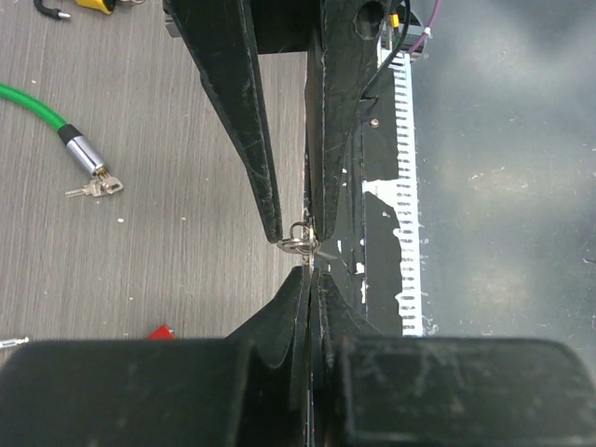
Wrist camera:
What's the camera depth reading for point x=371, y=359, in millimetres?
Looking through the camera, point x=371, y=359 is about 33 millimetres away.
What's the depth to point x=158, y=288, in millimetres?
The estimated depth of point x=158, y=288 from the camera is 414 millimetres.
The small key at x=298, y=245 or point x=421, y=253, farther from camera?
As for the small key at x=298, y=245 and point x=421, y=253, the farther away is point x=421, y=253.
